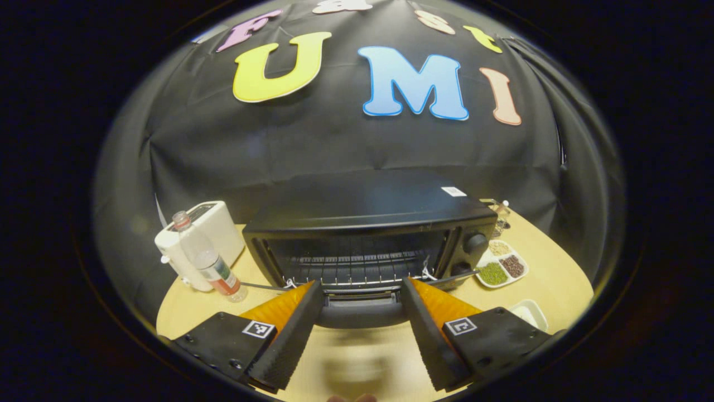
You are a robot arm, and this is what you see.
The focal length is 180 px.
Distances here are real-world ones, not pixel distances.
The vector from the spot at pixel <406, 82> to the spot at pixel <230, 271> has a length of seven hundred five millimetres.
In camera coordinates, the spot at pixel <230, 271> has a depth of two hundred sixty-seven millimetres.
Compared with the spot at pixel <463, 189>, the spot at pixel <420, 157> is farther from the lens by two hundred twenty-six millimetres.
